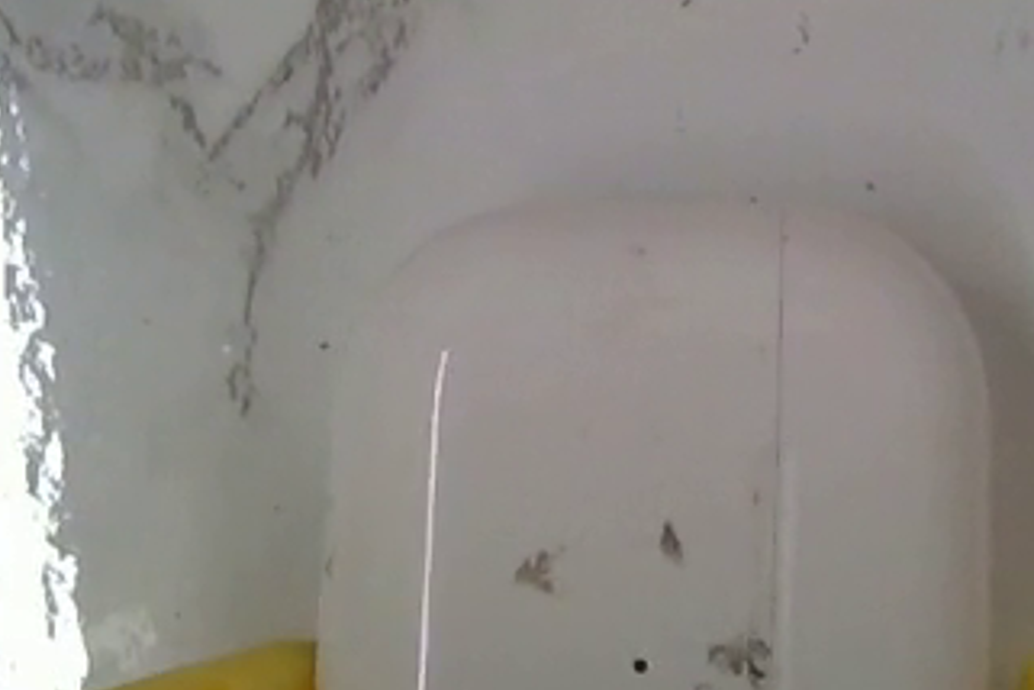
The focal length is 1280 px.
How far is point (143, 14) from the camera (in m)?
0.106
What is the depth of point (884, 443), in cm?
8.2
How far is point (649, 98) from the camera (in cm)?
10.4
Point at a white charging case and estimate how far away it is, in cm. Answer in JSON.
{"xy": [655, 620], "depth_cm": 7.9}
